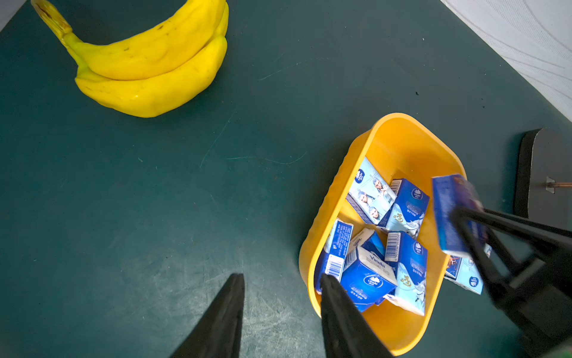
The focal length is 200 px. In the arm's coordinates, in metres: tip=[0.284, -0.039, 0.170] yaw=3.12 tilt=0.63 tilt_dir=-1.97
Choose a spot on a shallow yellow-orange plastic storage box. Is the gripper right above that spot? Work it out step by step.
Shallow yellow-orange plastic storage box: pixel (404, 151)
Spot straight below the gripper: (249, 233)
Error right in the image: about 0.223 m
Error up in the image: about 0.106 m
Image right, in the arm's axes = (cos(yaw), sin(yaw)) = (cos(3.12), sin(3.12)) = (-1.000, 0.022)
Image up, in the arm's axes = (-sin(yaw), cos(yaw)) = (-0.022, -1.000)
Move = error right * image right + error up * image up = 0.223 * (-1.000, 0.022) + 0.106 * (-0.022, -1.000) = (-0.225, -0.101) m
Target = tip + move = (0.284, -0.039) + (-0.225, -0.101) = (0.059, -0.140) m
Length of the move = sqrt((-0.225)^2 + (-0.101)^2) = 0.247 m
Lined up (within 0.02 m)? 0.247 >= 0.02, so no
